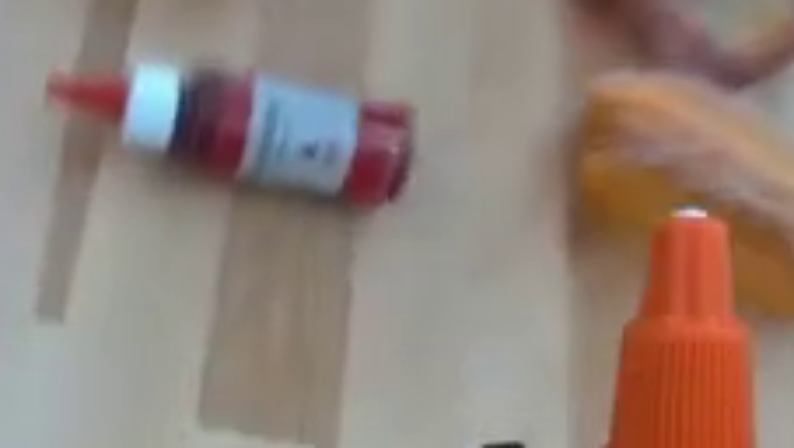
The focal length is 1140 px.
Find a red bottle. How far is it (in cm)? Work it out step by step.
Position in the image: (267, 131)
Edges: (49, 88), (409, 159)
Span in pixels = sqrt((409 - 49)**2 + (159 - 88)**2) = 367 px
Real span ~ 11.8 cm
Distance from the camera = focal length * real span / span in pixels = 1140 * 11.8 / 367 = 36.7 cm
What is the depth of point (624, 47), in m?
0.54
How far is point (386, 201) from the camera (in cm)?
41.4
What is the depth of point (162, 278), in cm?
36.9
